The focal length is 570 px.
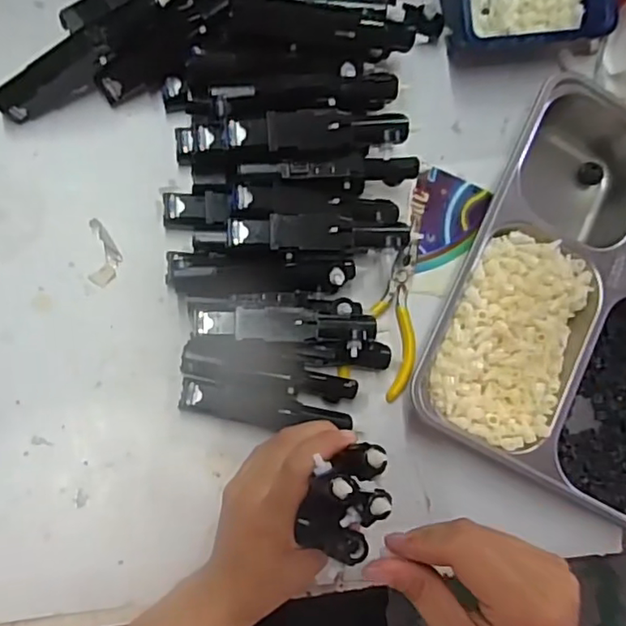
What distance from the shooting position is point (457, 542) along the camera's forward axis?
243 millimetres

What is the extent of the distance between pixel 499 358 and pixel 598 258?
9.8cm

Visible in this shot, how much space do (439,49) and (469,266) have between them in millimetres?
176

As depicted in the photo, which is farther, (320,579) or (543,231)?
(543,231)

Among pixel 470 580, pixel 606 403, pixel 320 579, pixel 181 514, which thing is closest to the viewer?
pixel 470 580

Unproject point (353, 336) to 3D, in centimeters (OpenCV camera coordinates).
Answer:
(2.6, 2.0, 38.3)

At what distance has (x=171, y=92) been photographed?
0.412 metres

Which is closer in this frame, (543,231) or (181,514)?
(181,514)

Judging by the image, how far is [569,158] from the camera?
1.619ft

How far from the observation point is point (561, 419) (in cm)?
40.1

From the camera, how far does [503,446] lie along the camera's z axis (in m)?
0.387

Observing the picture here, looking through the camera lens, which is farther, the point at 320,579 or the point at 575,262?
the point at 575,262

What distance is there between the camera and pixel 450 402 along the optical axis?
38.8 centimetres

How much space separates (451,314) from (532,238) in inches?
3.39

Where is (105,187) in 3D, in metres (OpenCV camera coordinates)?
(-0.144, -0.082, 0.403)

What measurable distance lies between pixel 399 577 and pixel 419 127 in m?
0.332

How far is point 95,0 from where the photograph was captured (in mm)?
394

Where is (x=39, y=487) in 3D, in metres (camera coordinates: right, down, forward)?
(-0.179, 0.116, 0.348)

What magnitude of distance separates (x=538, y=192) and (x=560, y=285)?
108 millimetres

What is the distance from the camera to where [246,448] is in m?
0.382

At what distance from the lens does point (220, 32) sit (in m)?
0.397

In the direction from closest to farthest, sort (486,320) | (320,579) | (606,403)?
(320,579) < (486,320) < (606,403)

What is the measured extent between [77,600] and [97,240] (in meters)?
0.241
